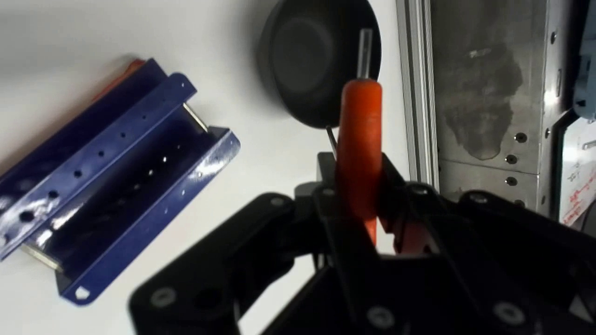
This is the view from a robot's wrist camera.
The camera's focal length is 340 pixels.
Question: At which pixel can you see the black bowl, and how far away, in centimetres?
Answer: x=302, y=56, 43.3 centimetres

Question: Find the distance between the spot at pixel x=177, y=200 and the camera.
Answer: about 30.3 centimetres

Question: between the orange-red handle and the spot at pixel x=292, y=134 which is further from camera
Answer: the spot at pixel x=292, y=134

